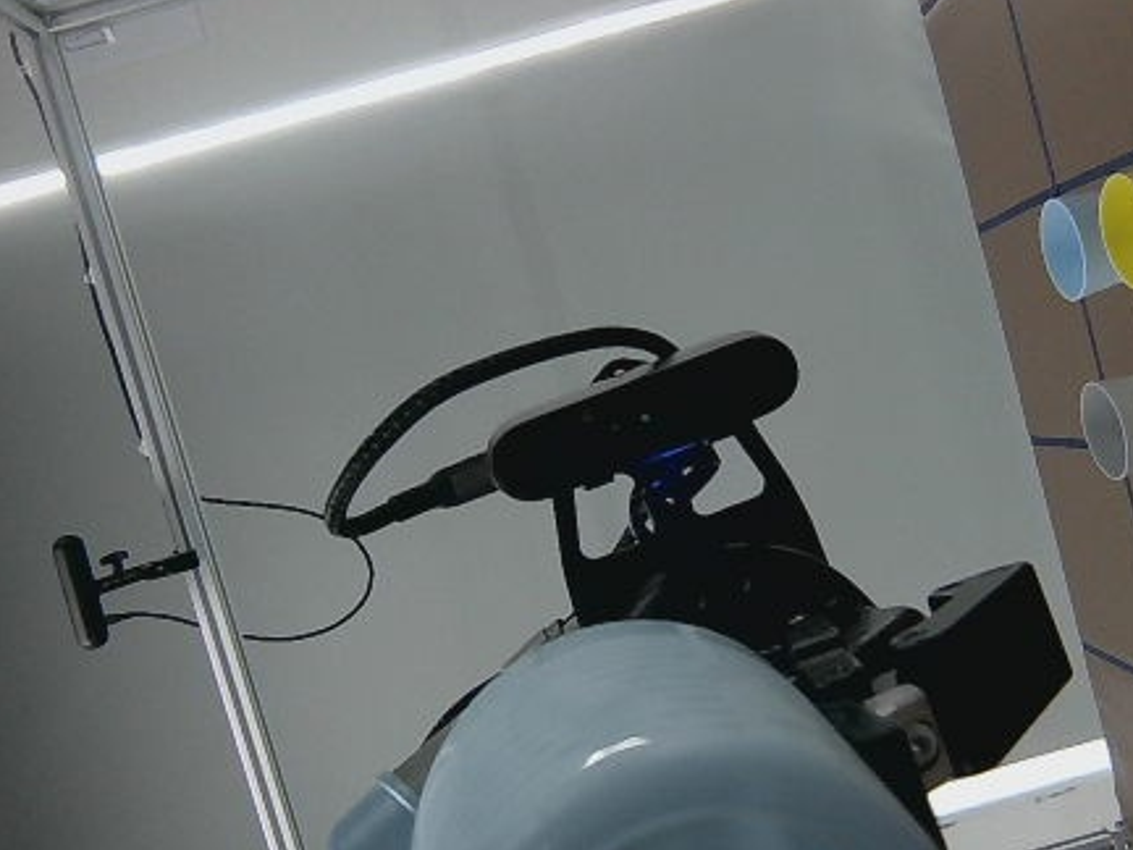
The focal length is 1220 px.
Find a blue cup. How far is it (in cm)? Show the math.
Location: (1073, 247)
Endpoints: (1064, 198), (1088, 295)
Span in the image = √((1088 − 1064)² + (295 − 198)²) = 100 px
Real span ≈ 7.2 cm
Distance = focal length × real span ÷ span in the image = 1220 × 7.2 ÷ 100 = 87.8 cm
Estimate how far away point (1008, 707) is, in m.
0.246
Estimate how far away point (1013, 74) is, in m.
1.109
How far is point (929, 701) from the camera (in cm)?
23.4
